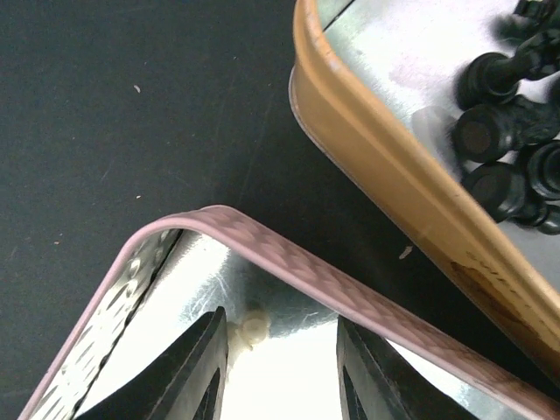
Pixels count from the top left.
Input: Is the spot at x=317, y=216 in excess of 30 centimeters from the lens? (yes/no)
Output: No.
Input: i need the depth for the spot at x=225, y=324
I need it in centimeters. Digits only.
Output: 10.0
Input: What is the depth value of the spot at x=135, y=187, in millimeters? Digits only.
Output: 117
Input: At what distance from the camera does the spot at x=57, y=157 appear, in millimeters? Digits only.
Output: 117
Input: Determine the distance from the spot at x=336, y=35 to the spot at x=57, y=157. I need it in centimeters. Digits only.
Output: 10.3
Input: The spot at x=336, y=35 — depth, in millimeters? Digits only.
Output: 111
